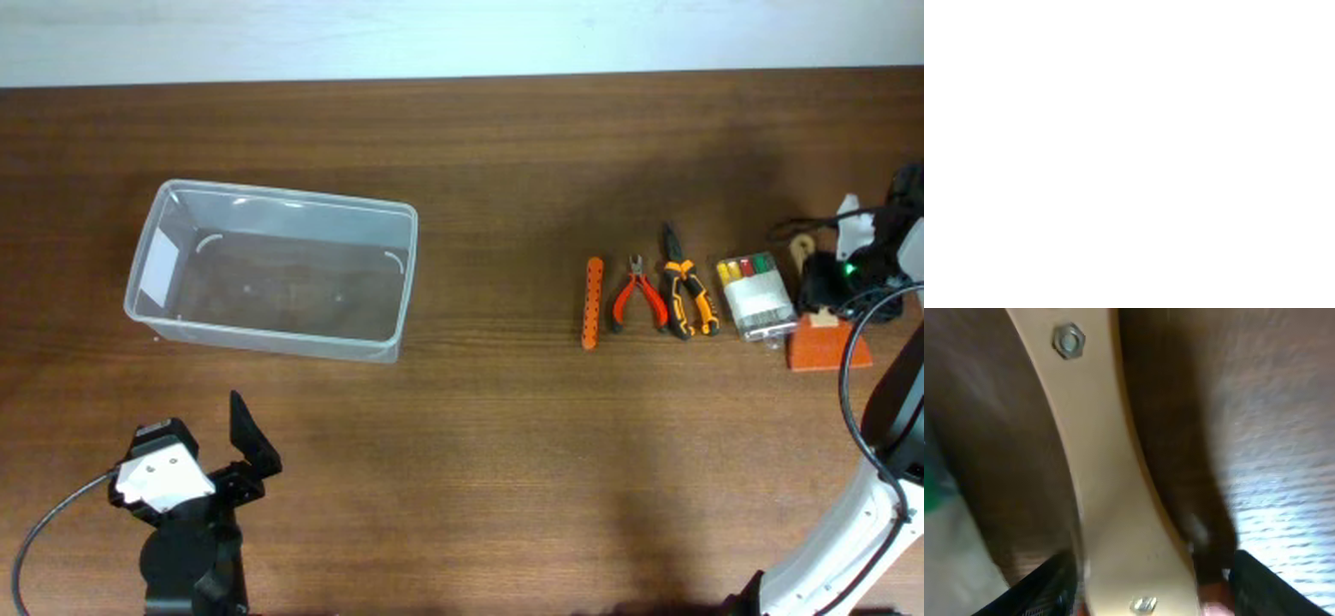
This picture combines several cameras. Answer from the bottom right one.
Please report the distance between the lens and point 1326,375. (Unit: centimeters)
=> 7.6 centimeters.
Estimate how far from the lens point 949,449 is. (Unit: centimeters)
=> Somewhere near 9.6 centimeters.
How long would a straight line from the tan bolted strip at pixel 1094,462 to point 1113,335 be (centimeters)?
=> About 3.2 centimeters.
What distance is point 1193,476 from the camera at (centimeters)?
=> About 8.9 centimeters from the camera.
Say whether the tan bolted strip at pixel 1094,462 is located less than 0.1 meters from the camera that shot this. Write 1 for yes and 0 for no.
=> 1
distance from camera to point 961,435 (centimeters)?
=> The depth is 9.4 centimeters.
